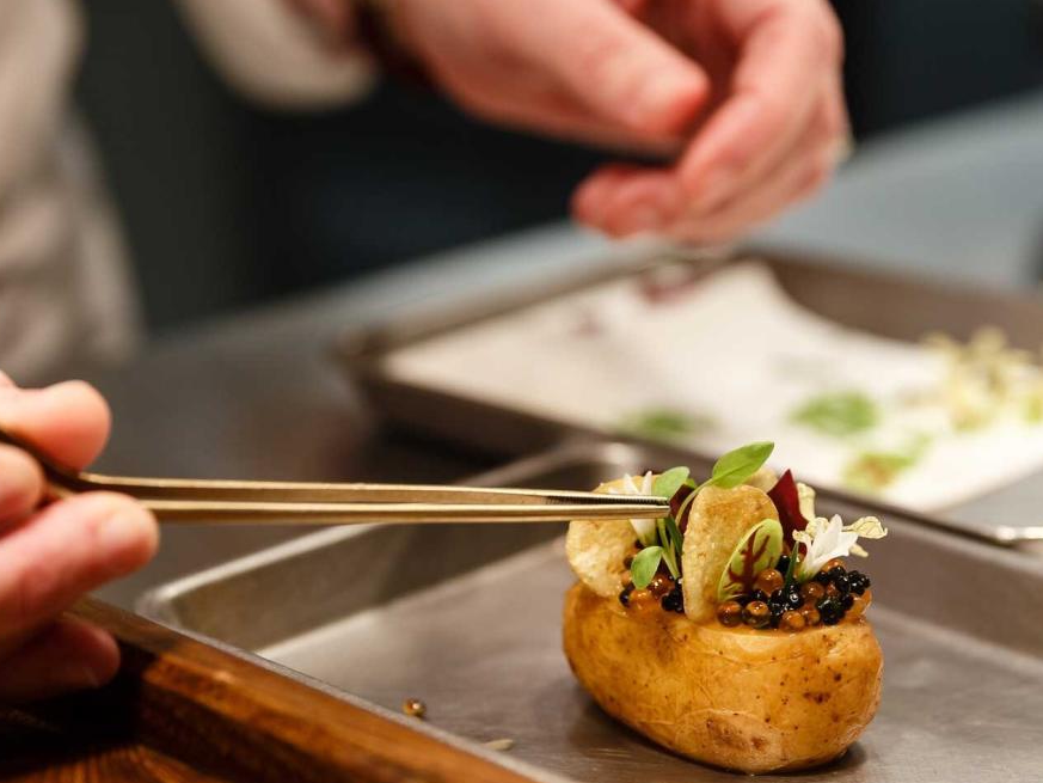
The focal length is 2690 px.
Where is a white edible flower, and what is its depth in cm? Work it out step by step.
Position in the image: (833, 540)
Edges: (802, 554), (881, 521)
Size in pixels = √((881 - 802)² + (554 - 521)²) = 86 px
Actual size ≈ 1.7 cm
Distance = focal length × actual size / size in pixels = 2690 × 1.7 / 86 = 53.2 cm
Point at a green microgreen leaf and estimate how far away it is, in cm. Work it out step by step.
Position in the image: (732, 469)
Edges: (678, 511), (772, 442)
Size in pixels = √((772 - 678)² + (511 - 442)²) = 117 px
Actual size ≈ 2.3 cm
Distance = focal length × actual size / size in pixels = 2690 × 2.3 / 117 = 52.9 cm
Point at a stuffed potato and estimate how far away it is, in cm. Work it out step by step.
Position in the image: (726, 623)
Edges: (569, 528), (875, 709)
Size in pixels = √((875 - 569)² + (709 - 528)²) = 356 px
Actual size ≈ 7.1 cm
Distance = focal length × actual size / size in pixels = 2690 × 7.1 / 356 = 53.6 cm
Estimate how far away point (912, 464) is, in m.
0.713
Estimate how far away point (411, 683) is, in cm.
59.2
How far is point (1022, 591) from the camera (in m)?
0.591
